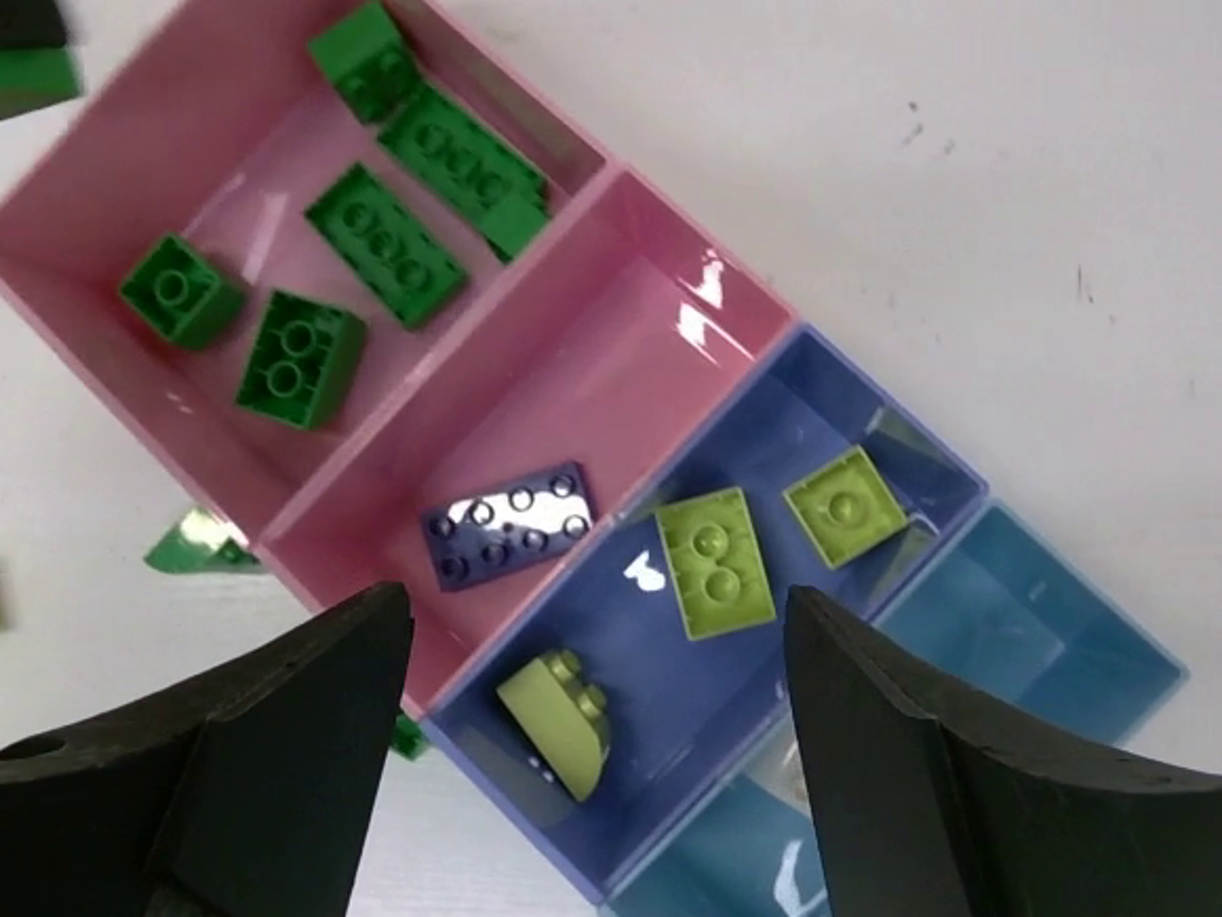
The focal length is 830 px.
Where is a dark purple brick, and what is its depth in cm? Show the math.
Pixel: (508, 523)
Opposite edges: (431, 555), (589, 501)
Size in the image = √((589 - 431)² + (555 - 501)²) = 167 px
True size ≈ 6.2 cm
Depth = focal length · true size / size in the image = 830 · 6.2 / 167 = 30.8 cm
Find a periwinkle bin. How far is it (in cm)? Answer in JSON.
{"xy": [923, 454], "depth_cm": 25.1}
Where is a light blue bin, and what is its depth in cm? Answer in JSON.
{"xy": [1029, 610], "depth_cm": 29.5}
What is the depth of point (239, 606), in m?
0.327
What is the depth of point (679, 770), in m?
0.278
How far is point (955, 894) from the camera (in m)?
0.071
